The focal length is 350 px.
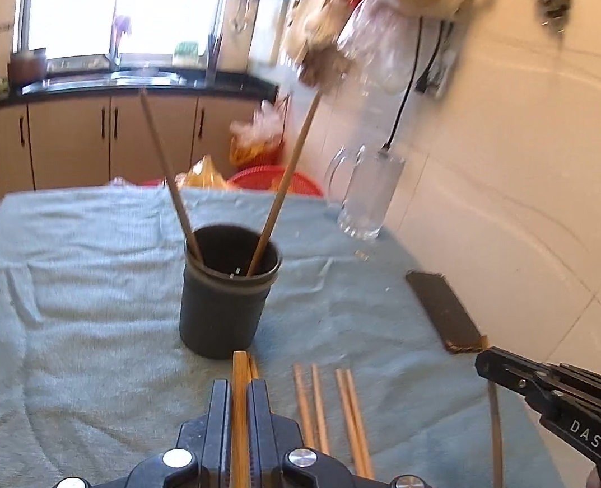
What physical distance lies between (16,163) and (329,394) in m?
1.561

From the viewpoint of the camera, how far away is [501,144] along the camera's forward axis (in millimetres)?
536

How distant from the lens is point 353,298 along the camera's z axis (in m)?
0.444

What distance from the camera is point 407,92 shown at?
0.725m

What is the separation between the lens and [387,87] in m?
0.724

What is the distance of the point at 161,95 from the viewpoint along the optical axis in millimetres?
1254

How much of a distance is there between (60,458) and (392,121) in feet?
2.895

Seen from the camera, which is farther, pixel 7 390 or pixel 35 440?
pixel 7 390

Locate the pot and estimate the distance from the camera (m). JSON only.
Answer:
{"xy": [226, 297], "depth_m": 0.258}

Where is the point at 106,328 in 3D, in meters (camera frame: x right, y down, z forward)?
(-0.184, 0.078, 0.285)

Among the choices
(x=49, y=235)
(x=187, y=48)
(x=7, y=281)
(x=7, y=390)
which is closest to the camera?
(x=7, y=390)

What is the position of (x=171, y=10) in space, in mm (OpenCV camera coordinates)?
(-638, -1373, 1533)

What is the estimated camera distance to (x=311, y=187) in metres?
1.031

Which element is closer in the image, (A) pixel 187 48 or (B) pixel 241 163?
(B) pixel 241 163

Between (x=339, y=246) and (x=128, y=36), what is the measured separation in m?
1.542

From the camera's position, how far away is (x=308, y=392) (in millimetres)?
297

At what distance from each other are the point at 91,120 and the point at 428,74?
124.2 centimetres

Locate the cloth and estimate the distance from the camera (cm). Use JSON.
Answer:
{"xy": [19, 353], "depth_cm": 22.3}

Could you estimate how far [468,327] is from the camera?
0.451m
